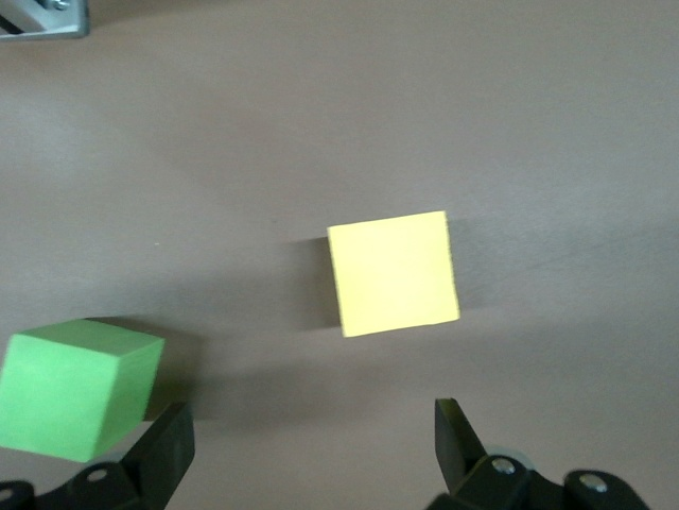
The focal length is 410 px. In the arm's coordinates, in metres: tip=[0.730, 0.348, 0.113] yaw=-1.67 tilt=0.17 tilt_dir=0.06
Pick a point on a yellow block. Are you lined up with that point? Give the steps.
Yellow block: at (393, 265)
Going straight down, the gripper lands at: (329, 353)
Error right in the image ≈ 0.038 m
Error up in the image ≈ 0.058 m
Image right, in the arm's axes = (cos(yaw), sin(yaw)) = (cos(-1.67), sin(-1.67)) = (-0.099, -0.995)
Image up, in the arm's axes = (-sin(yaw), cos(yaw)) = (0.995, -0.099)
Move = error right · image right + error up · image up = 0.038 · (-0.099, -0.995) + 0.058 · (0.995, -0.099) = (0.054, -0.044) m
Goal = tip + move = (0.730, 0.348) + (0.054, -0.044) = (0.784, 0.304) m
Distance to move = √(0.054² + (-0.044)²) = 0.070 m
Lined up (within 0.02 m)? 0.070 ≥ 0.02, so no
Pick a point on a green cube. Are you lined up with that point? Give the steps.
Green cube: at (76, 377)
Going straight down, the gripper lands at: (329, 353)
Error right in the image ≈ -0.132 m
Error up in the image ≈ 0.000 m
Image right, in the arm's axes = (cos(yaw), sin(yaw)) = (cos(-1.67), sin(-1.67)) = (-0.099, -0.995)
Image up, in the arm's axes = (-sin(yaw), cos(yaw)) = (0.995, -0.099)
Move = error right · image right + error up · image up = -0.132 · (-0.099, -0.995) + 0.000 · (0.995, -0.099) = (0.013, 0.131) m
Goal = tip + move = (0.730, 0.348) + (0.013, 0.131) = (0.743, 0.479) m
Distance to move = √(0.013² + 0.131²) = 0.132 m
Lined up (within 0.02 m)? 0.132 ≥ 0.02, so no
